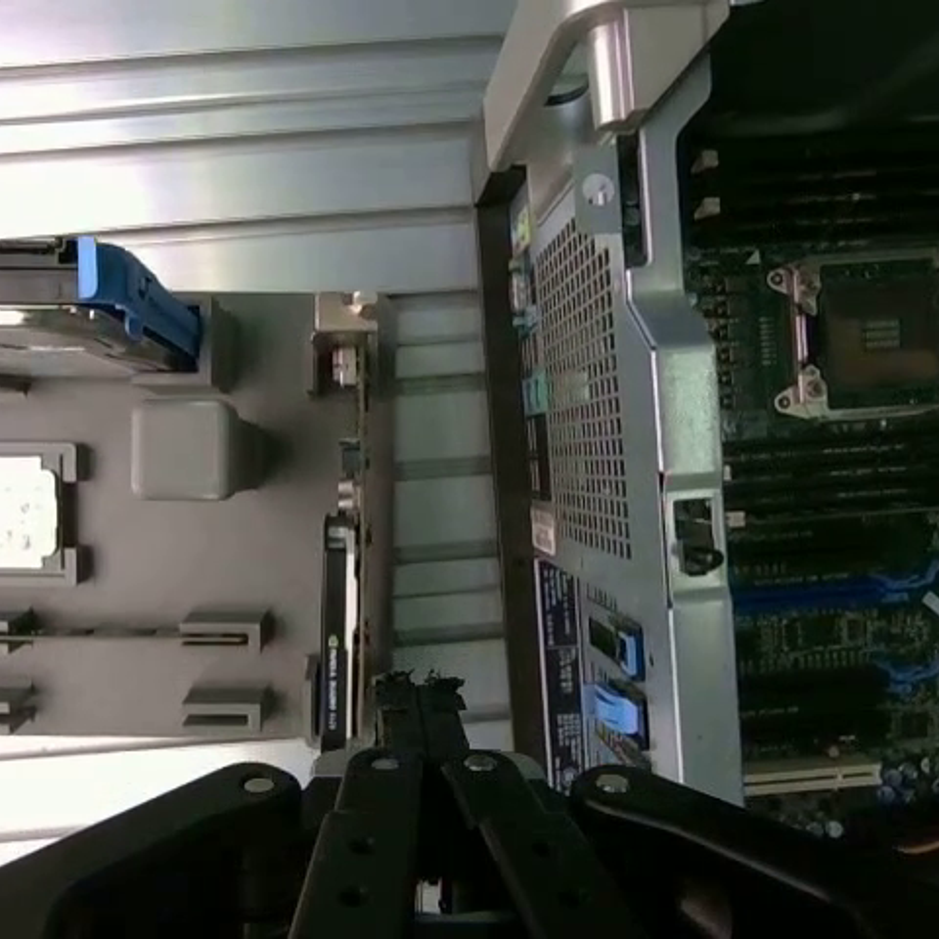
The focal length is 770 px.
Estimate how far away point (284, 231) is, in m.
0.360
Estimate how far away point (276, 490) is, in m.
0.359
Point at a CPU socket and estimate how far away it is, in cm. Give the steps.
Location: (881, 323)
Edge pixels: (872, 254), (882, 414)
Size in pixels = sqrt((882 - 872)^2 + (414 - 254)^2) = 160 px
Real size: about 7.3 cm
Depth = focal length * real size / size in pixels = 770 * 7.3 / 160 = 35.1 cm
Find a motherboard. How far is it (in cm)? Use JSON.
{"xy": [834, 253], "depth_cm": 34.4}
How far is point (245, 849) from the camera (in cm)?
9.6
